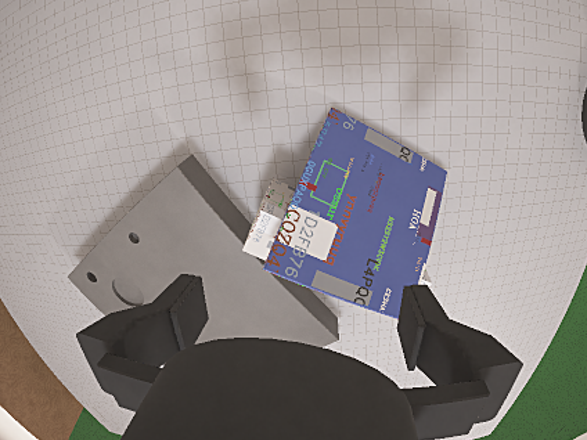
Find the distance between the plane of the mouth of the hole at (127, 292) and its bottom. 0.4 cm.
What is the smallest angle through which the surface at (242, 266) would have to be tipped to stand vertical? 90°.
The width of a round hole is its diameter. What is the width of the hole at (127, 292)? 3.3 cm.
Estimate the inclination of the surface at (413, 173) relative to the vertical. 49°.
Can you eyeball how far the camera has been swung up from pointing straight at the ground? 28°.
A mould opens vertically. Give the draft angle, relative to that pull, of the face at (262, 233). 90°.
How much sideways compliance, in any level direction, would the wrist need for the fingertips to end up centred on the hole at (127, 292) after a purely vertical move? 18.1 cm.
